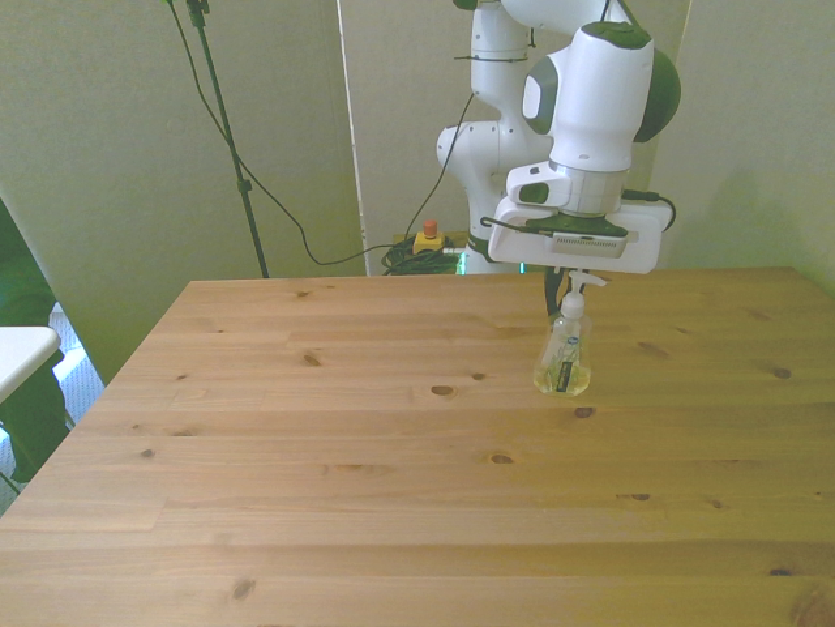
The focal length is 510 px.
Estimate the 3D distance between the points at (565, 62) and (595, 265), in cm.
22.4
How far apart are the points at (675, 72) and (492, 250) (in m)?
0.28
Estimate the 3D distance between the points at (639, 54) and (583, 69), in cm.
5.0
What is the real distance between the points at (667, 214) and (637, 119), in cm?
12.5
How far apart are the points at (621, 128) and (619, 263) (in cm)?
15.9
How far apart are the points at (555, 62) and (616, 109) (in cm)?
10.5
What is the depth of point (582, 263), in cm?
60.4
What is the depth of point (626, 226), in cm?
57.5
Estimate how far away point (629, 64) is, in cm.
47.4
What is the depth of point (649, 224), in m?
0.57
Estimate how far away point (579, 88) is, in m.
0.49
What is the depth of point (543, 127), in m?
0.56
